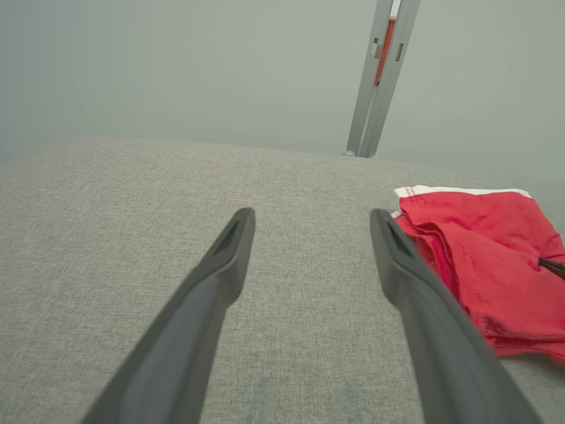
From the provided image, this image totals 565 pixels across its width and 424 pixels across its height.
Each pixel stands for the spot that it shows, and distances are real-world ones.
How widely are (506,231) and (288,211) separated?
0.200 m

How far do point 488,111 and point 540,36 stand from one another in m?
0.178

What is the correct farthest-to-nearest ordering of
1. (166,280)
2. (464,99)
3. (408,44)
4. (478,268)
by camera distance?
(464,99) → (408,44) → (166,280) → (478,268)

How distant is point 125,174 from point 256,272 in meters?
0.203

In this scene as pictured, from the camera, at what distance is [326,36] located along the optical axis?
0.580 meters

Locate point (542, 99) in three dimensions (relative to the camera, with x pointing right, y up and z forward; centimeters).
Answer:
(62.7, 27.0, 61.8)

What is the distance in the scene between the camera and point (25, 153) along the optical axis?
1.251 feet

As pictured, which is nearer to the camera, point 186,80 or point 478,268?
point 478,268

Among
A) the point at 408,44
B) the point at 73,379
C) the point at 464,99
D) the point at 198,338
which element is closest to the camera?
the point at 198,338

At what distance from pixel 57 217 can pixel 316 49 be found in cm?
55.8

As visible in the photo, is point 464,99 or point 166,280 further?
point 464,99

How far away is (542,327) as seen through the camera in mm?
161

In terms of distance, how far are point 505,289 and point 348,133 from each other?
587 millimetres

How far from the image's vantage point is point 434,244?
8.05 inches

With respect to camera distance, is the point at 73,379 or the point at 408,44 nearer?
the point at 73,379

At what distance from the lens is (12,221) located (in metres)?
0.256

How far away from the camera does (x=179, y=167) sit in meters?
0.341

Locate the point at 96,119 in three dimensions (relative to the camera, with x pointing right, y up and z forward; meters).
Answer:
(-0.447, 0.223, 0.705)

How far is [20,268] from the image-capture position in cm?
21.5

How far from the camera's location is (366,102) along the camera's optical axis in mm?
658

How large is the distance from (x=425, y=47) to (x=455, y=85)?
0.383 feet

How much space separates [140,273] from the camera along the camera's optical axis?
0.215 m

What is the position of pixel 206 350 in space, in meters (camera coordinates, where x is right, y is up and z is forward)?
(-0.018, -0.033, 0.070)
